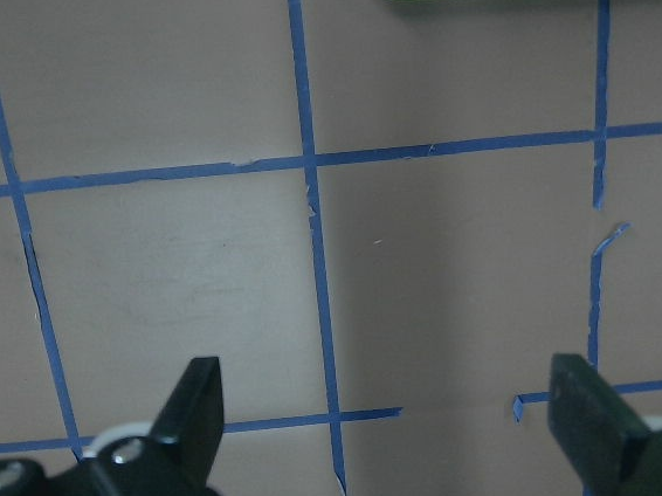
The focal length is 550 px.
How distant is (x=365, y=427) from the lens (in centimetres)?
51.2

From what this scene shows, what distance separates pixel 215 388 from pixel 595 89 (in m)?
0.414

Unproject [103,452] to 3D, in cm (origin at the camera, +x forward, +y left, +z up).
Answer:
(10.0, 4.1, -3.7)

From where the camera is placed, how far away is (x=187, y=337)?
1.588 ft

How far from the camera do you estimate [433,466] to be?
1.722 ft

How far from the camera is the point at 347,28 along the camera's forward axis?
1.373ft

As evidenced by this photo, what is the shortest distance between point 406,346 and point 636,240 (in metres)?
0.221

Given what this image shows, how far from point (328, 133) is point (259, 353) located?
0.663ft

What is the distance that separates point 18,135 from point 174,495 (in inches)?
17.21

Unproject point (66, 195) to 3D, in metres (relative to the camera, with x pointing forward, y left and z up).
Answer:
(0.450, 0.216, 0.043)

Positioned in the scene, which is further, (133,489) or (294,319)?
(294,319)

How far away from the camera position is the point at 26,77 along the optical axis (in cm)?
42.5

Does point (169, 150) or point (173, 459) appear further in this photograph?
point (169, 150)

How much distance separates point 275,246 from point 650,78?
335 millimetres

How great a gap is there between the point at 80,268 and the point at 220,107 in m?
0.182

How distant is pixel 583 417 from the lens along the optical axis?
0.401 ft

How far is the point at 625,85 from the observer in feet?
1.419

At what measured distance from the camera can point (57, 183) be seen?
1.467 ft

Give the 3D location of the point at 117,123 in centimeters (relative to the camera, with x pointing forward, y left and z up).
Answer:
(43.5, 16.9, 9.9)

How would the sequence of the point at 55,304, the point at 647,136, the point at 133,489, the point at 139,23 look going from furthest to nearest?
the point at 55,304 → the point at 647,136 → the point at 139,23 → the point at 133,489

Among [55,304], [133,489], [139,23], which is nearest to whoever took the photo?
[133,489]

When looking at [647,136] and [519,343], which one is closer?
[647,136]

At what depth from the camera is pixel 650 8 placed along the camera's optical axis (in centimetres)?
41.7
